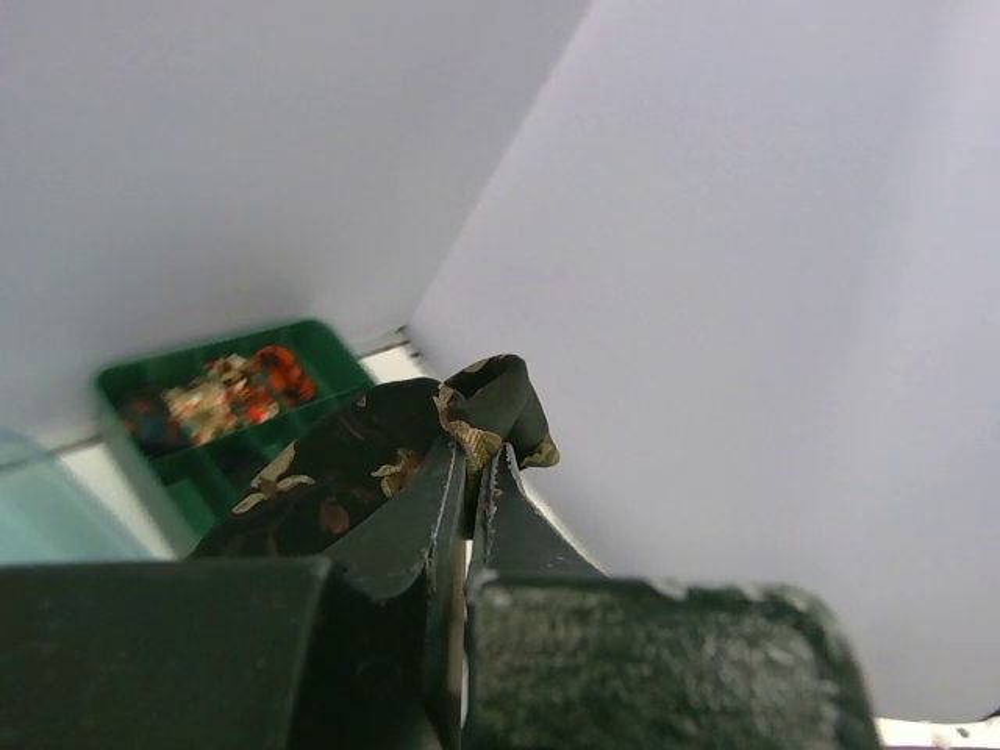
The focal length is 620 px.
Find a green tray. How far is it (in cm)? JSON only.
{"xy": [185, 491], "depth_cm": 65.8}
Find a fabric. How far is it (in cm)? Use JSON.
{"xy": [360, 457], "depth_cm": 15.5}
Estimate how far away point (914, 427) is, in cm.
66.2
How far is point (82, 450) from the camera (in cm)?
64.9
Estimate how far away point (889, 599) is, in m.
0.721
